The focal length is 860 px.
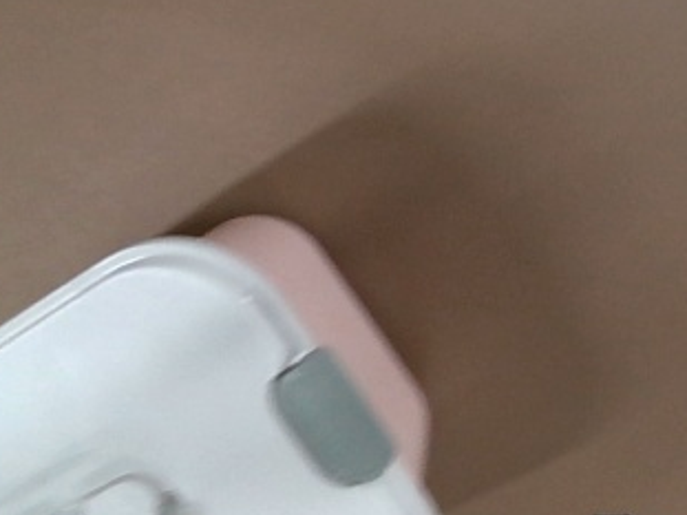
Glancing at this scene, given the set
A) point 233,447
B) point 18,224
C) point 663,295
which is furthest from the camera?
point 18,224

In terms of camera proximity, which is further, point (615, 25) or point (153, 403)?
point (615, 25)

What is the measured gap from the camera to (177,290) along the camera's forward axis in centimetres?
39.7

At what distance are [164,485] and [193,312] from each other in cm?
10.1

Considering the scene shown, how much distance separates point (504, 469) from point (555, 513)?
0.151 ft

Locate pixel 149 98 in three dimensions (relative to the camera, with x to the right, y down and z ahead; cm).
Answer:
(-12.1, -10.0, 53.9)

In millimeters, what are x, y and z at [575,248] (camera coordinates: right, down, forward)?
(139, -5, 505)

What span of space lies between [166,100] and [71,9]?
0.263 feet

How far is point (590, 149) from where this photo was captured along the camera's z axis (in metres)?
0.483

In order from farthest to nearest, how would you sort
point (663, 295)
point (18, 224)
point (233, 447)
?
point (18, 224) > point (663, 295) > point (233, 447)

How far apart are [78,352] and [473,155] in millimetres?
244

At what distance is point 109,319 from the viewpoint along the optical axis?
1.350 feet

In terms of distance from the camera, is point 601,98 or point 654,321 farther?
point 654,321

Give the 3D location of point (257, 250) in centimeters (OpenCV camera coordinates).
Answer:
(-4.6, -0.4, 46.6)

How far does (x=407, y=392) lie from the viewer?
0.535m

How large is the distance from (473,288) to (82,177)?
0.265 metres

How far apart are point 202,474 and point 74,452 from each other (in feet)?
0.226

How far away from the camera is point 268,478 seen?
42.3 cm

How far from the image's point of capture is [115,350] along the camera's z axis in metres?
0.418

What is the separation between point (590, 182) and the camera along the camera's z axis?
19.27 inches

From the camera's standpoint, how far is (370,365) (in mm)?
505

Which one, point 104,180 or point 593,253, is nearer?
point 593,253

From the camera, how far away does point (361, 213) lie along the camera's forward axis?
1.740ft
